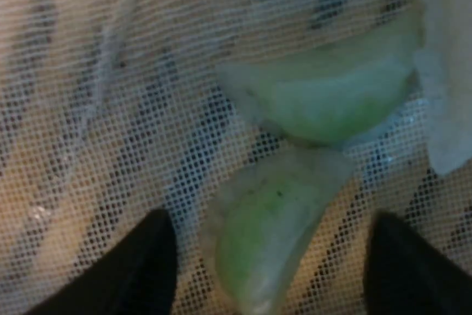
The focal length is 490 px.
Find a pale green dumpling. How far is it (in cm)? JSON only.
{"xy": [265, 213], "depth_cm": 10.6}
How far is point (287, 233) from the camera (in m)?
0.106
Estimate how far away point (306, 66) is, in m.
0.099
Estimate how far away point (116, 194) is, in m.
0.109
